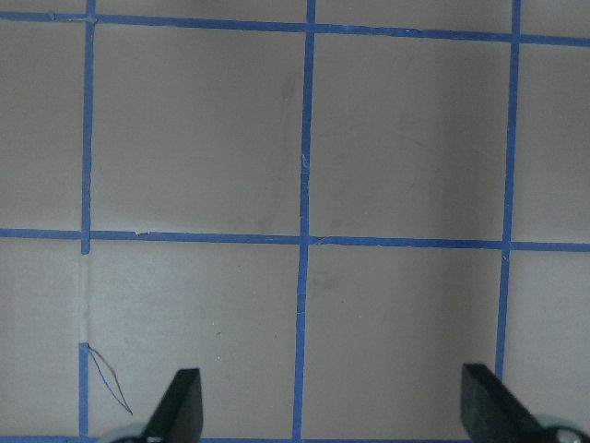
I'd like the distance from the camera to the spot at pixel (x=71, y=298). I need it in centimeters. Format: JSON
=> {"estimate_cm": 48.4}
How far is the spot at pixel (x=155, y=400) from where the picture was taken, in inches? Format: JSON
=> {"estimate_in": 19.5}
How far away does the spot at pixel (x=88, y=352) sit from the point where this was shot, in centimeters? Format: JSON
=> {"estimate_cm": 49.0}
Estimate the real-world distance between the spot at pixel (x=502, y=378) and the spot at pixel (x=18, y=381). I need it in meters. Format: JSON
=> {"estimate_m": 0.566}
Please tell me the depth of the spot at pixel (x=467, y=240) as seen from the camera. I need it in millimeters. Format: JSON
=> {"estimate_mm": 500}
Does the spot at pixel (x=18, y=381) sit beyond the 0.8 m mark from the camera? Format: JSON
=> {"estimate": false}
